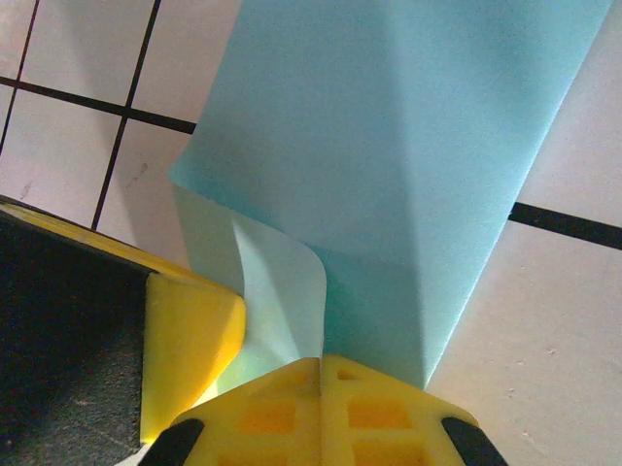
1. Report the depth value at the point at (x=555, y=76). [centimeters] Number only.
7.7
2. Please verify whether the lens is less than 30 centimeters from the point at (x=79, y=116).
Yes
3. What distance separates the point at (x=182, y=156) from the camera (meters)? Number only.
0.130
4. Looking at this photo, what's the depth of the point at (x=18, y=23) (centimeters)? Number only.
20.2
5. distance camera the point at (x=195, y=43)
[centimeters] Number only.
13.2
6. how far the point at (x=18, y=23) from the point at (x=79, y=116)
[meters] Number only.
0.089
